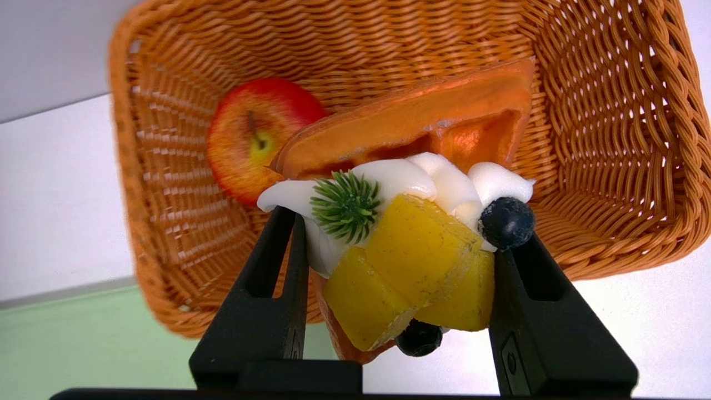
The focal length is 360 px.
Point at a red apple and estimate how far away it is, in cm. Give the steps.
Position in the image: (268, 107)
Opposite edges: (221, 187), (291, 82)
Span in the image = sqrt((291 - 221)^2 + (187 - 82)^2) = 126 px
True span: about 7.2 cm
Distance from the camera = focal length * true span / span in the image = 360 * 7.2 / 126 = 20.6 cm
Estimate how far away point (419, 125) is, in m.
0.110
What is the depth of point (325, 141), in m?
0.118
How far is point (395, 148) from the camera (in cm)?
11.4
